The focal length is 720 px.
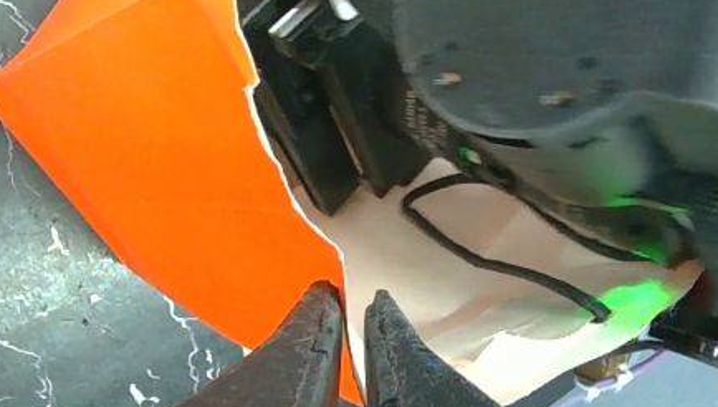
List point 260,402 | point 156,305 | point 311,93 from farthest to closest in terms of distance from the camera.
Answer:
point 156,305 → point 311,93 → point 260,402

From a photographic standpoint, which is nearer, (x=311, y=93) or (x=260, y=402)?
(x=260, y=402)

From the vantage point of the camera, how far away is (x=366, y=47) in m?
0.215

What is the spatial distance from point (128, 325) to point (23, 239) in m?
0.069

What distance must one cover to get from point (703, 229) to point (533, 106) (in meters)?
0.054

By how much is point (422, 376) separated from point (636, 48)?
0.195ft

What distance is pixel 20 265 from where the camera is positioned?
0.343 metres

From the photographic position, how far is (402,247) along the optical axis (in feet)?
0.747

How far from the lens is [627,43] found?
0.361 feet

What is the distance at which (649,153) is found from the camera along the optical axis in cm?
12.9

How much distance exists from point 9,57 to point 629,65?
0.994 ft

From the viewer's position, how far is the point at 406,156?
24.4 centimetres

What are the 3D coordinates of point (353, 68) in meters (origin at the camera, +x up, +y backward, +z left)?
(0.041, -0.217, 0.002)

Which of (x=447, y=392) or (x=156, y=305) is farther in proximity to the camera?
(x=156, y=305)

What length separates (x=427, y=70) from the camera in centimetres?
13.2

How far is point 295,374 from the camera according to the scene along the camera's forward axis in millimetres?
95

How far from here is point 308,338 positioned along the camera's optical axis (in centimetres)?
11.1

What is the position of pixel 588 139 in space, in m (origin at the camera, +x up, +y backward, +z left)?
(0.011, -0.120, -0.038)

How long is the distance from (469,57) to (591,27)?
0.073 feet

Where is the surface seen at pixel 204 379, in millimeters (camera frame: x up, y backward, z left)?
(-100, -403, 87)

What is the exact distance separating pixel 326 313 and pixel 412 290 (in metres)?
0.090

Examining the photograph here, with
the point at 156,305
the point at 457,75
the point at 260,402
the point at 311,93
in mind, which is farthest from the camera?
the point at 156,305
